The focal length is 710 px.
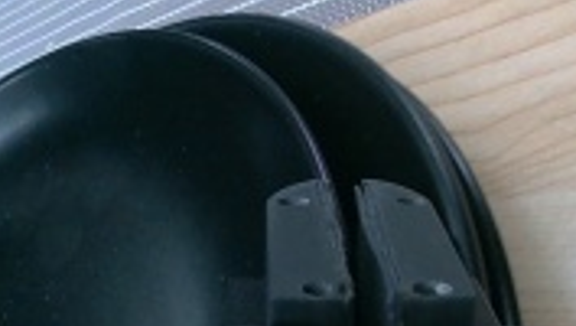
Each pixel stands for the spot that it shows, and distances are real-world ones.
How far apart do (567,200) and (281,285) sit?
8.5 centimetres

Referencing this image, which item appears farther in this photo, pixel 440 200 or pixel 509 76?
pixel 509 76

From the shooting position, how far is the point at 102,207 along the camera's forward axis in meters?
0.194

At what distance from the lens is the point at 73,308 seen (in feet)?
0.615

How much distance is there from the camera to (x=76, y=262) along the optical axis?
7.62 inches

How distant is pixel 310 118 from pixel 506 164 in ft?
0.145

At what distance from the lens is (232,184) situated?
0.535 feet

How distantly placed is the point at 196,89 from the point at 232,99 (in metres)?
0.014

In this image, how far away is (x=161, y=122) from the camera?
18.5cm

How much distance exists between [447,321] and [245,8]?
0.194 metres

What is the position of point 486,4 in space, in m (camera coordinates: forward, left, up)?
(0.183, -0.051, 0.040)

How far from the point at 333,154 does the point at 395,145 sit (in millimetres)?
19

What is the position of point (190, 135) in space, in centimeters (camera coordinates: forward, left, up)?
(17.7, 2.4, 0.7)

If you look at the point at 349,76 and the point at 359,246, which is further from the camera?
the point at 349,76

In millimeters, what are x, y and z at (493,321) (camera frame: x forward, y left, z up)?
(81, -24, -18)

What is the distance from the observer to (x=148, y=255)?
17.8 centimetres

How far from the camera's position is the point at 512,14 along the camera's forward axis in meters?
0.176

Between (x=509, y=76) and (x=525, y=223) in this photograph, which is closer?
(x=525, y=223)

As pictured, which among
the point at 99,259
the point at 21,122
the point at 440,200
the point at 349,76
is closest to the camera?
the point at 440,200

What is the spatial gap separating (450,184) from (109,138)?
0.390 ft

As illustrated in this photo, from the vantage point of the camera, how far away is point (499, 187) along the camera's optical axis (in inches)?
6.04

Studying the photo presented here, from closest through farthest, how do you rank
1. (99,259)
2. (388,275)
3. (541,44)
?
(388,275) < (541,44) < (99,259)

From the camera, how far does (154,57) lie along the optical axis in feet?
0.612
